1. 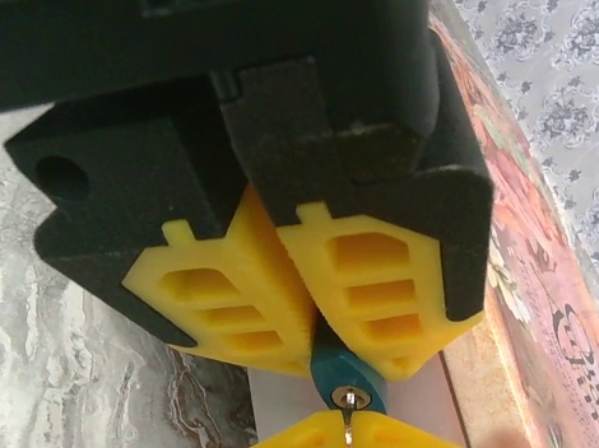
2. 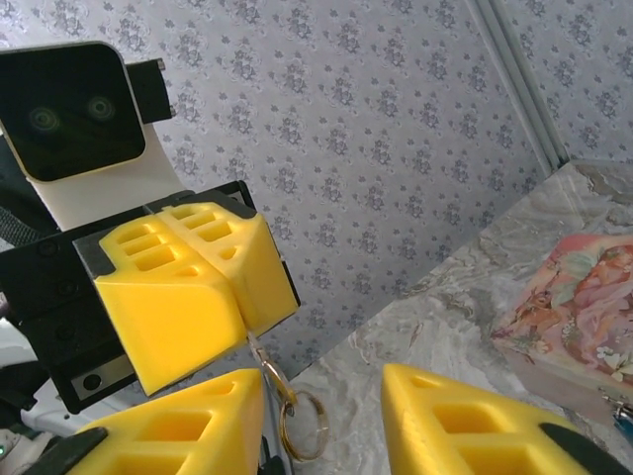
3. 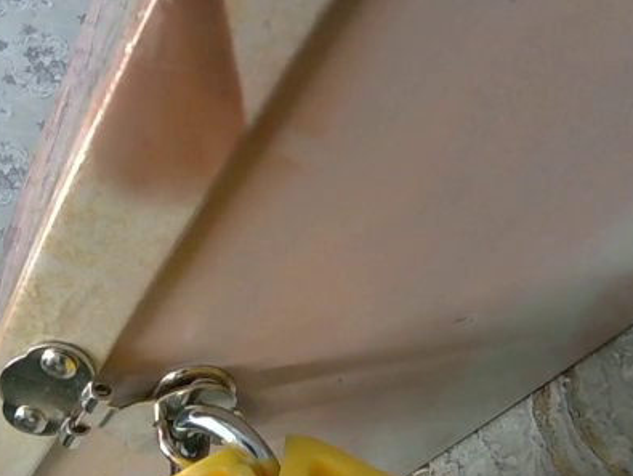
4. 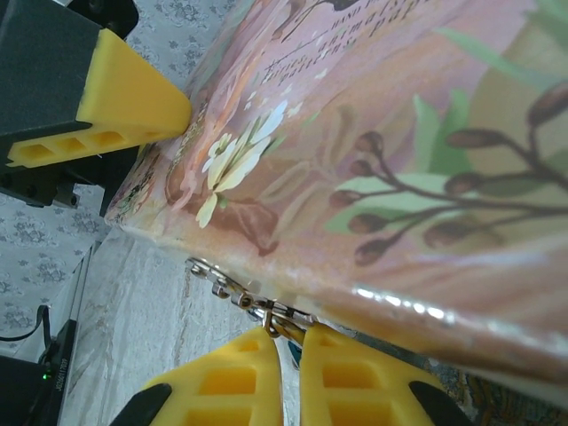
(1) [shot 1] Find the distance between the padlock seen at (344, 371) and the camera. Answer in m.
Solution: It's 0.089 m away.
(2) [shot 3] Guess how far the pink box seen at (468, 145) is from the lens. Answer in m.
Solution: It's roughly 0.068 m from the lens.
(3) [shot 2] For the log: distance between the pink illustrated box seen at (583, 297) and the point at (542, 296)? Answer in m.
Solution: roughly 0.039 m
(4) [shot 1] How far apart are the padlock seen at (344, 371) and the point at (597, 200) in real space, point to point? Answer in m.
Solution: It's about 0.475 m.
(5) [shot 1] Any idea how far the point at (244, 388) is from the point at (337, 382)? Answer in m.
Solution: Roughly 0.128 m.
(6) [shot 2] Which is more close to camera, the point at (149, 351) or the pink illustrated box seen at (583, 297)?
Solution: the point at (149, 351)
